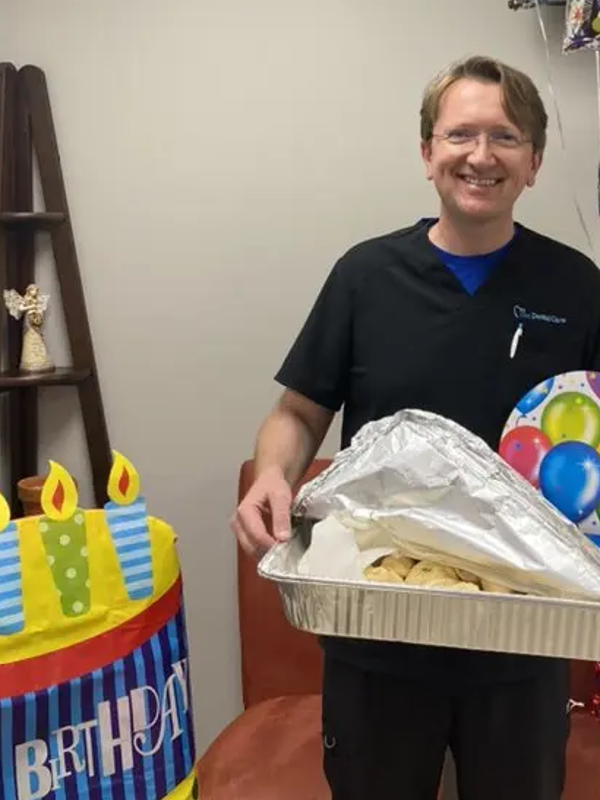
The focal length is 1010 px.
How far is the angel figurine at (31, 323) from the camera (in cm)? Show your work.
Edge pixels: (27, 286), (46, 371)
True span: about 18.2 cm
Span in the image = sqrt((46 - 27)^2 + (371 - 286)^2) = 87 px
Distance from the camera = focal length * true span / span in the image = 1010 * 18.2 / 87 = 211.3 cm
